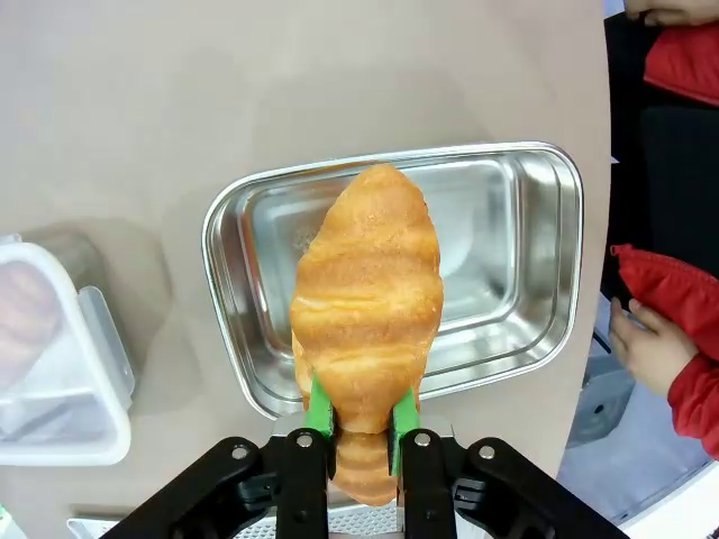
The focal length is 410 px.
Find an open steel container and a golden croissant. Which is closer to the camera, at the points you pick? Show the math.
Open steel container: pixel (494, 258), depth ≈ 24.5 cm
Golden croissant: pixel (367, 293), depth ≈ 12.0 cm
Compare the depths: 12.0 < 24.5
Answer: golden croissant
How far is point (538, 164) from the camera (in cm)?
19.8
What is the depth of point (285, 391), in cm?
21.4
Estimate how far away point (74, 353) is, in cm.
21.7
